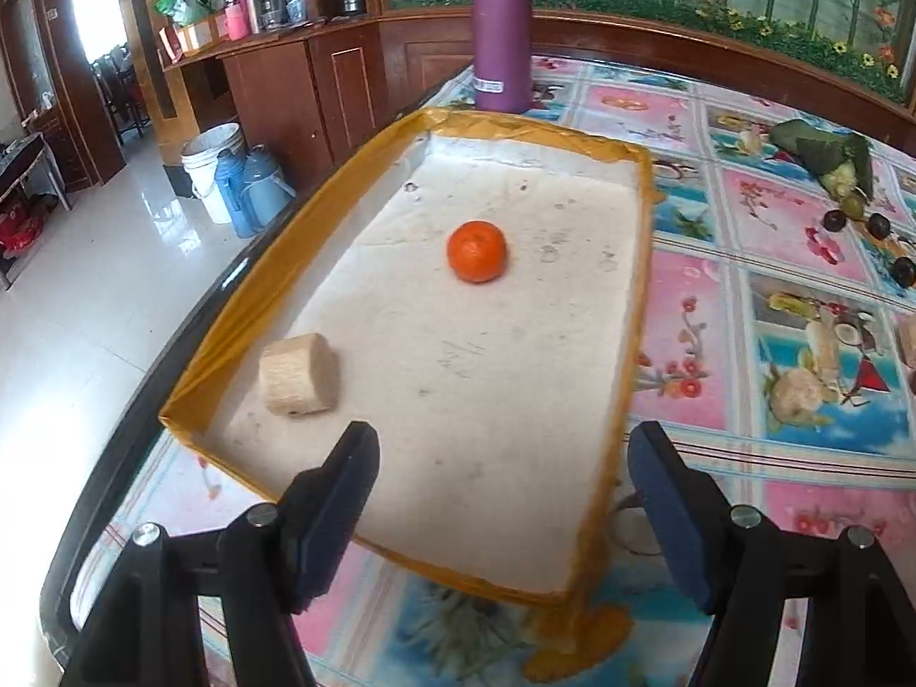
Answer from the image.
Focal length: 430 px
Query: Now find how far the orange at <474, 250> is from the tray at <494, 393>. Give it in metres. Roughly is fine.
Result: about 0.08 m
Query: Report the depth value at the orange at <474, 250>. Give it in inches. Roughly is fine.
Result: about 9 in
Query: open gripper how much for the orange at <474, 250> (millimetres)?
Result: about 34 mm
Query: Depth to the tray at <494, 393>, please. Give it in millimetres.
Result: about 205 mm
